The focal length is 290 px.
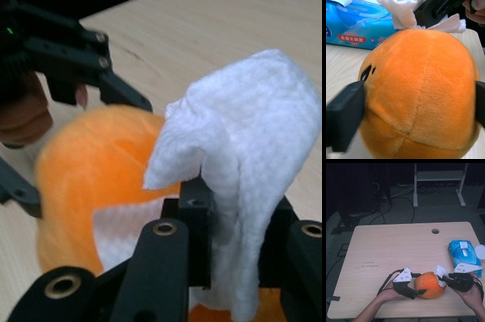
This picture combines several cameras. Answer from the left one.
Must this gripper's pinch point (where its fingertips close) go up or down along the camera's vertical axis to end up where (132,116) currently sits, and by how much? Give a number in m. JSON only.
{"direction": "up", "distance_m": 0.026}

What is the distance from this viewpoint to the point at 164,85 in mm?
350

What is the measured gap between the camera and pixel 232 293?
3.19 inches

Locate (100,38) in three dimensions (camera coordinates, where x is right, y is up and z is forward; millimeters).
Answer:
(-38, 78, 190)

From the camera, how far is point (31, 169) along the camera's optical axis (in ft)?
0.960

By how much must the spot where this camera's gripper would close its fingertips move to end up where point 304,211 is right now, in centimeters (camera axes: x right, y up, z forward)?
(8.7, -3.2, 10.0)

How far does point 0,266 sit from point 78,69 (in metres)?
0.157

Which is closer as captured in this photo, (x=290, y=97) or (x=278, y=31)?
(x=290, y=97)

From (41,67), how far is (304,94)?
0.521 ft

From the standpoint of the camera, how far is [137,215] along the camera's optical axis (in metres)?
0.098

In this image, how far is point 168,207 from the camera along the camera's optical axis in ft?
0.281

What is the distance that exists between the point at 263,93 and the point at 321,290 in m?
0.053

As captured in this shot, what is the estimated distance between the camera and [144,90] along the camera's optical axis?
0.348 m

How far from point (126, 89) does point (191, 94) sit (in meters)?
0.098

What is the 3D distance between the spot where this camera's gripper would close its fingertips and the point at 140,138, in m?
0.033

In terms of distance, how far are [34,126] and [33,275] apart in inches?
4.19

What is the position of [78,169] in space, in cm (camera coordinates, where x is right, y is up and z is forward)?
(-3.0, -0.3, 11.1)

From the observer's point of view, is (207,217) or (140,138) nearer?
(207,217)

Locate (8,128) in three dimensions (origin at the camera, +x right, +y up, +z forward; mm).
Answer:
(-101, 22, 206)

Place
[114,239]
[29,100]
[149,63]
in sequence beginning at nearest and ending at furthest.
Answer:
[114,239] < [29,100] < [149,63]

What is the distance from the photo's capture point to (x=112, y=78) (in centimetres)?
18.1

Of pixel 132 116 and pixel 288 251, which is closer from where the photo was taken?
pixel 288 251

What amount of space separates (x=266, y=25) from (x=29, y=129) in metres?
0.357

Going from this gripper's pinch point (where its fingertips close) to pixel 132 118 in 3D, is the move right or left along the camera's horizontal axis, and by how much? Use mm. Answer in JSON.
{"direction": "left", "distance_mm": 33}

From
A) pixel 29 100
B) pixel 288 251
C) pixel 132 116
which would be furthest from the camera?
pixel 29 100

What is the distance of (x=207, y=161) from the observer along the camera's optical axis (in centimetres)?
8.1

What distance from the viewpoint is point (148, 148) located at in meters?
0.114
